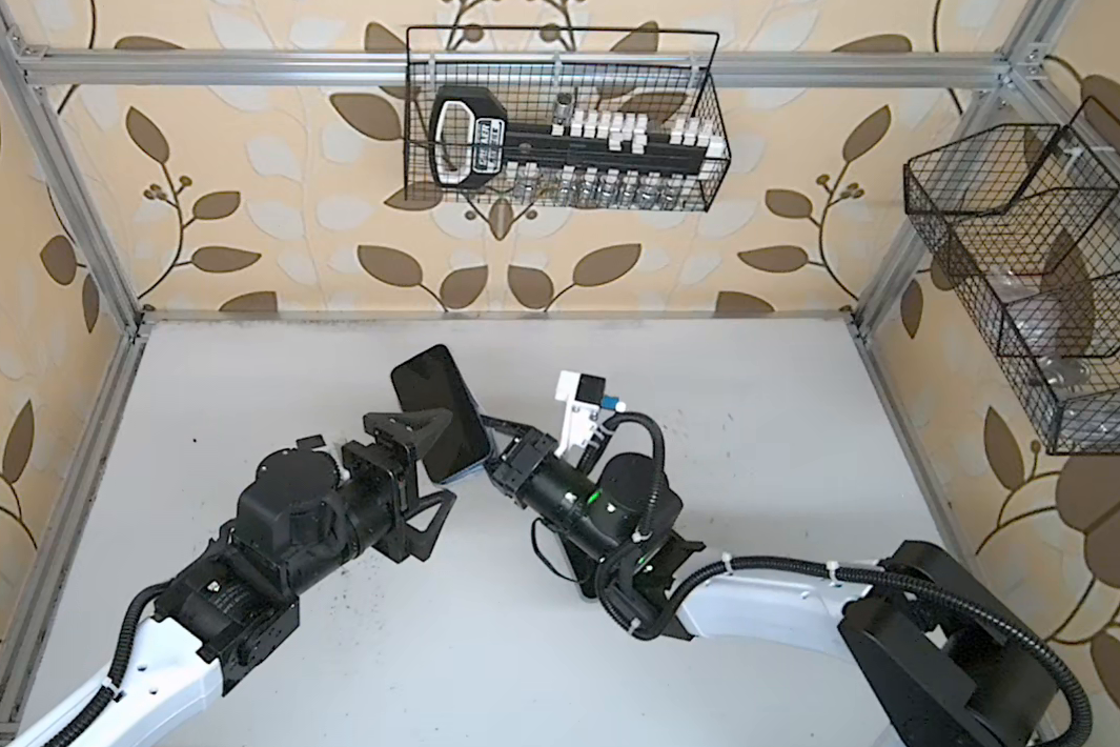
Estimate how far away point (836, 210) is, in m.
1.105
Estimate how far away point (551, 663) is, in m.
0.893
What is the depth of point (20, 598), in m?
0.986
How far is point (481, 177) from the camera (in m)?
0.894
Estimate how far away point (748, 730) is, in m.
0.837
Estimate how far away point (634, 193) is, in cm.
89.5
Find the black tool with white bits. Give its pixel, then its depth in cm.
(587, 154), 83.9 cm
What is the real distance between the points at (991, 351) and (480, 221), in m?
0.645
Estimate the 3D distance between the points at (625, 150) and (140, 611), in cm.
64.7
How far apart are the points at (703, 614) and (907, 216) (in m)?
0.582
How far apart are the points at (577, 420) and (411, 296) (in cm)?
54.7
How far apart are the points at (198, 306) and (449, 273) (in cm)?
41.7
